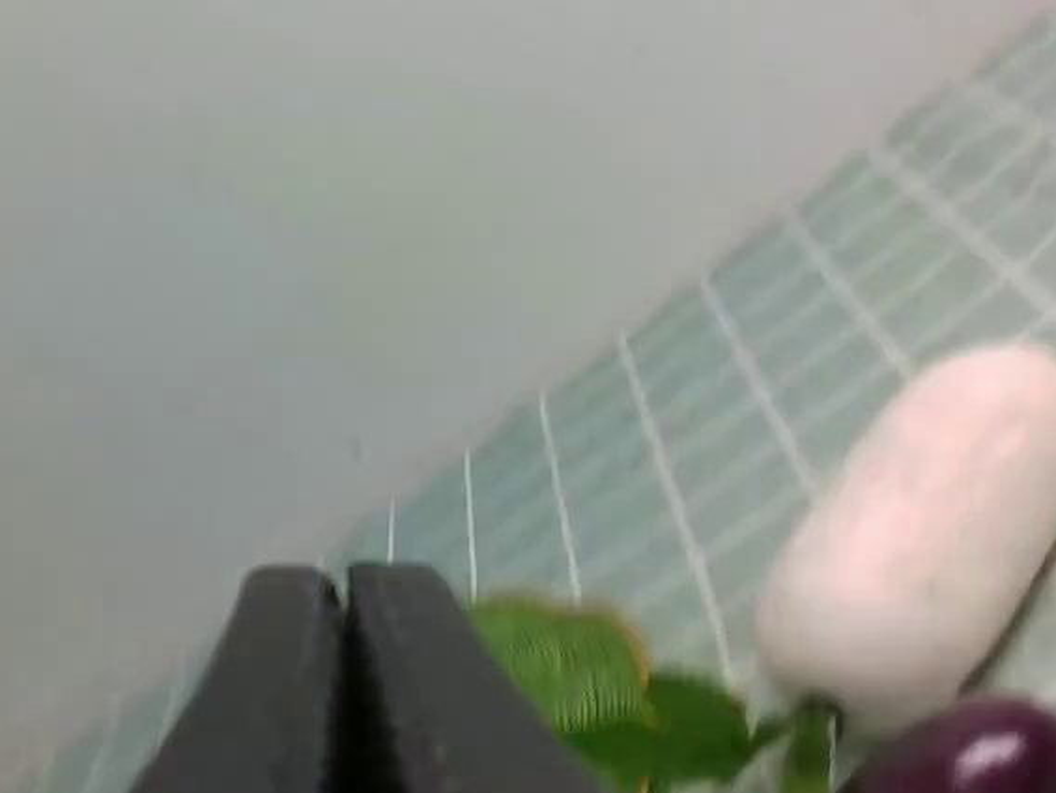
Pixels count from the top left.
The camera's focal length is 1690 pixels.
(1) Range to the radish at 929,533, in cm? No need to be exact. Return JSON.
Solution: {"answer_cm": 42}
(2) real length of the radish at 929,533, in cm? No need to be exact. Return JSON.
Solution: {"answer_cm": 11}
